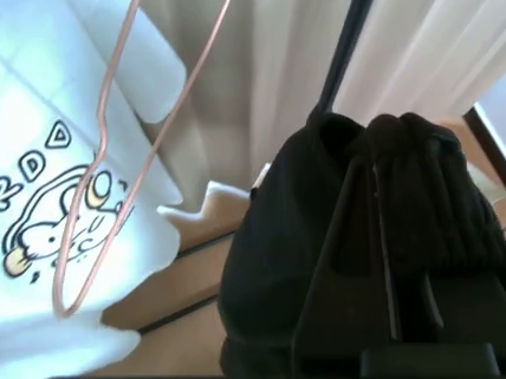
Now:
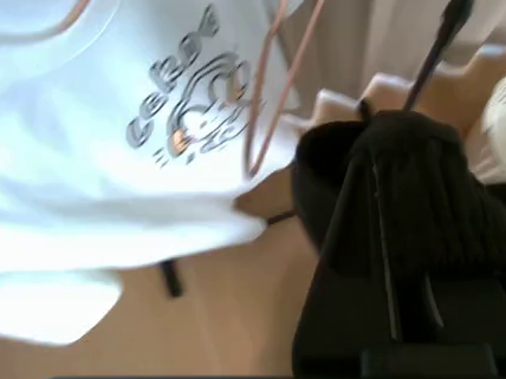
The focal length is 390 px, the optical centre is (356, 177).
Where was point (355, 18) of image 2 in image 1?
[236, 116]
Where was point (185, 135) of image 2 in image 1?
[27, 252]
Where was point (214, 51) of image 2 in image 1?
[64, 164]
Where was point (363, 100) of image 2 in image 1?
[253, 189]
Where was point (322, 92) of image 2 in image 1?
[210, 184]
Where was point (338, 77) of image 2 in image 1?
[227, 168]
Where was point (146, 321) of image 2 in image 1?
out of view
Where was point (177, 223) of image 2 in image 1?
[8, 360]
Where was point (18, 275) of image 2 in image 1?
out of view
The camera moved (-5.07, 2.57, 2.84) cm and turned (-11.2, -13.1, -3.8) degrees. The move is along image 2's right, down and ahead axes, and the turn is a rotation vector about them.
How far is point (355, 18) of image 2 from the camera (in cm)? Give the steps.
Match in image 1: (236, 116)
Lens distortion: small
Without the rotation = (236, 116) rotated by (11.2, 13.1, 3.8) degrees = (332, 33)
Parallax in x = 332 − 355 = -23 px
Pixels from centre = 332 − 356 = -24 px
Depth = (focal length × move right − pixels from centre × move ahead) ÷ parallax = (390 × (-5.07) − (-24) × 2.84) ÷ (-23) = (-1977.3 − (-68.16)) ÷ (-23) = -1909.14 ÷ (-23) = 83.0 cm
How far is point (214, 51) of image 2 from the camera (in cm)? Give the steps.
Match in image 1: (64, 164)
Lens distortion: small
Without the rotation = (64, 164) rotated by (11.2, 13.1, 3.8) degrees = (182, 78)
Parallax in x = 182 − 214 = -32 px
Pixels from centre = 182 − 356 = -174 px
Depth = (focal length × move right − pixels from centre × move ahead) ÷ parallax = (390 × (-5.07) − (-174) × 2.84) ÷ (-32) = (-1977.3 − (-494.16)) ÷ (-32) = -1483.14 ÷ (-32) = 46.3 cm
